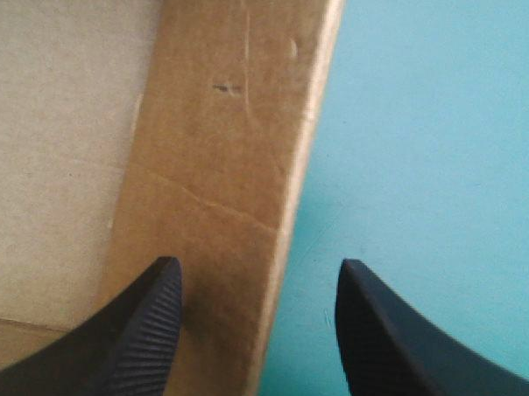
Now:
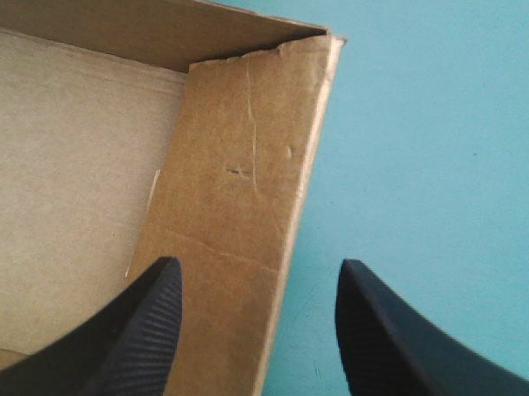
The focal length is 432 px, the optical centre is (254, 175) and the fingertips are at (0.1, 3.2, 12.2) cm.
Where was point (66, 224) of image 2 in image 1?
[8, 163]
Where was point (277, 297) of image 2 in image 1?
[276, 266]
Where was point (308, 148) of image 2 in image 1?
[323, 37]
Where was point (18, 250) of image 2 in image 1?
out of view
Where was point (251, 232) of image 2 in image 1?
[242, 174]
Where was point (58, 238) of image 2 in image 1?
[1, 181]
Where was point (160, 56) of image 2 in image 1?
out of view
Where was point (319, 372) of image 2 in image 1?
[328, 321]
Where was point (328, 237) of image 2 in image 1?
[341, 166]
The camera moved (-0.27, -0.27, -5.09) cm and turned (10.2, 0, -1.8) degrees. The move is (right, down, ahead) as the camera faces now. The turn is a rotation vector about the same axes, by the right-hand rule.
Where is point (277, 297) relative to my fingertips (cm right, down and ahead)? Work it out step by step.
In image 1: (276, 266)
Lens distortion: small
Without the rotation = (276, 266) rotated by (-10.2, 0, 1.8) degrees = (273, 351)
Parallax in y = 351 - 297 = 54 px
Pixels from centre = 351 - 175 = 176 px
Depth = (focal length × move down - pixels from centre × move ahead) / parallax = (432 × (-0.27) - 176 × (-5.09)) / 54 = (-116.64 - (-895.84)) / 54 = 779.2 / 54 = 14.4 cm
Right of the camera = (x - centre x) × depth / focal length = (277 - 254) × 14.4 / 432 = 0.8 cm
Down from the camera = (y - centre y) × depth / focal length = (297 - 175) × 14.4 / 432 = 4.1 cm
From the fingertips = (right, down, depth) - fingertips = (0.8, 4.1, 14.4) - (0.1, 3.2, 12.2) = (0.7, 0.9, 2.2) cm
Between the fingers? no
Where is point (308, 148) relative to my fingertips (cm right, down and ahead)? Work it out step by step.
In image 1: (323, 37)
Lens distortion: small
Without the rotation = (323, 37) rotated by (-10.2, 0, 1.8) degrees = (323, 120)
Parallax in y = 120 - 148 = -28 px
Pixels from centre = 120 - 175 = -55 px
Depth = (focal length × move down - pixels from centre × move ahead) / parallax = (432 × (-0.27) - (-55) × (-5.09)) / (-28) = (-116.64 - 279.95) / (-28) = -396.59 / (-28) = 14.2 cm
Right of the camera = (x - centre x) × depth / focal length = (308 - 254) × 14.2 / 432 = 1.8 cm
Down from the camera = (y - centre y) × depth / focal length = (148 - 175) × 14.2 / 432 = -0.9 cm
From the fingertips = (right, down, depth) - fingertips = (1.8, -0.9, 14.2) - (0.1, 3.2, 12.2) = (1.7, -4.1, 2.0) cm
Between the fingers? no
